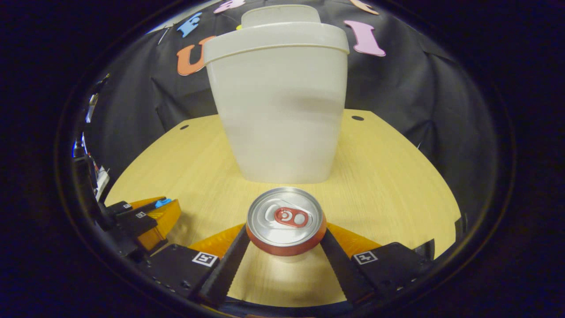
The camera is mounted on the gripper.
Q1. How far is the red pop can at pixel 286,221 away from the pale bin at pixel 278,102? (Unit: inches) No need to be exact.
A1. 6 in

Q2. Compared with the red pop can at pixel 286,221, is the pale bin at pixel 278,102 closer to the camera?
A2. no

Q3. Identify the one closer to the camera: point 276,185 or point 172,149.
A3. point 276,185

